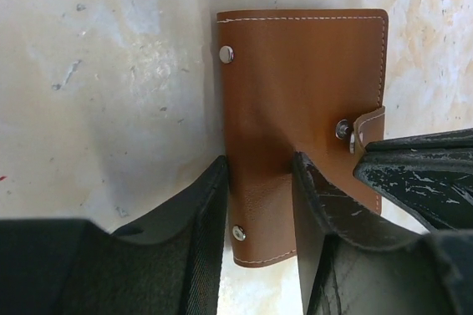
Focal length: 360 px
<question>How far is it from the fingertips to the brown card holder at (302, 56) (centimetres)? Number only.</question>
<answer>4.7</answer>
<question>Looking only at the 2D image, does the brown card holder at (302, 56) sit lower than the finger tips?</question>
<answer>no</answer>
